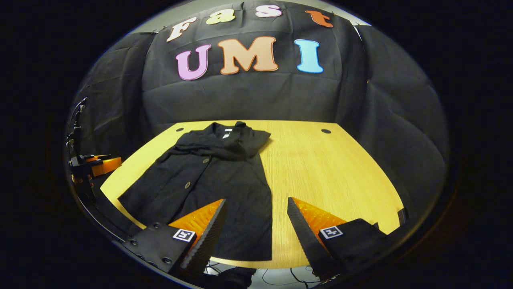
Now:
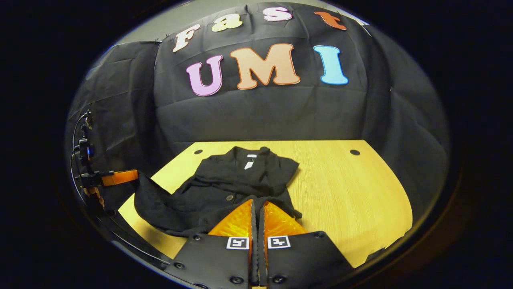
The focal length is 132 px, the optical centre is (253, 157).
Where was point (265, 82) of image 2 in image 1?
[246, 68]
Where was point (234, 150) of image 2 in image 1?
[213, 125]
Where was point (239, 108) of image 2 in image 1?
[220, 91]
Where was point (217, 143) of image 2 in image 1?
[198, 122]
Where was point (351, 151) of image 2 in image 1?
[322, 129]
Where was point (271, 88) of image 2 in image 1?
[251, 74]
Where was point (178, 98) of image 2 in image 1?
[164, 82]
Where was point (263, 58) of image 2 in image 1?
[247, 48]
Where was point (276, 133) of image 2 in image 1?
[253, 114]
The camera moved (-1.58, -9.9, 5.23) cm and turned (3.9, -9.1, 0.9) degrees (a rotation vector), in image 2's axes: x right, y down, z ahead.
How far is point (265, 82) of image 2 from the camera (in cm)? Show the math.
In image 1: (246, 68)
Lens distortion: too large to triangulate
Estimated depth ≈ 62.3 cm
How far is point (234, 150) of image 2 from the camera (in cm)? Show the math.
In image 1: (213, 125)
Lens distortion: too large to triangulate
Estimated depth ≈ 64.2 cm
